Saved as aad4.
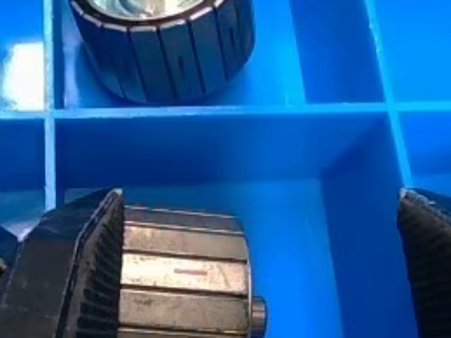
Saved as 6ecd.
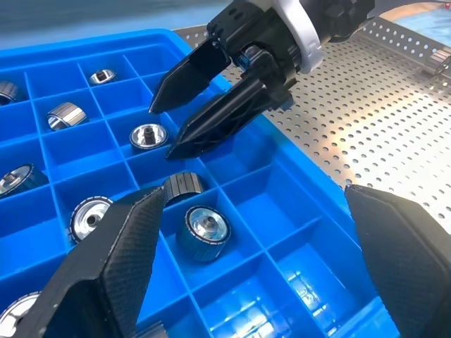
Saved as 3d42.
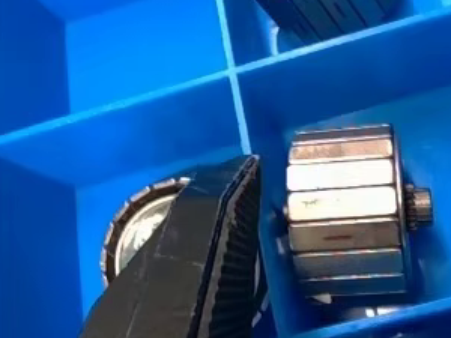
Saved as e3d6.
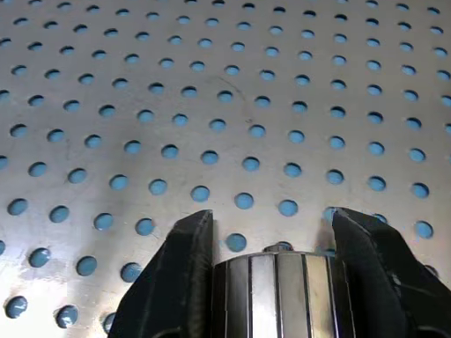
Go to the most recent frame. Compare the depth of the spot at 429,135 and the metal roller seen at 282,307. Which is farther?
That would be the spot at 429,135.
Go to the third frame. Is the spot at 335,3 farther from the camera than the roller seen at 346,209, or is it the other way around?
It's the spot at 335,3.
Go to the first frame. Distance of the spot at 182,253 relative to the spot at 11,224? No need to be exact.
Straight line: 4 cm.
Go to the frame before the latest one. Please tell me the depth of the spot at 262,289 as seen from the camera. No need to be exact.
10 cm from the camera.
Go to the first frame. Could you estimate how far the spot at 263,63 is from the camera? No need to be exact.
Looks like 15 cm.
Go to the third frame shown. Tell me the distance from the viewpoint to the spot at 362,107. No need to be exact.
Approximately 14 cm.
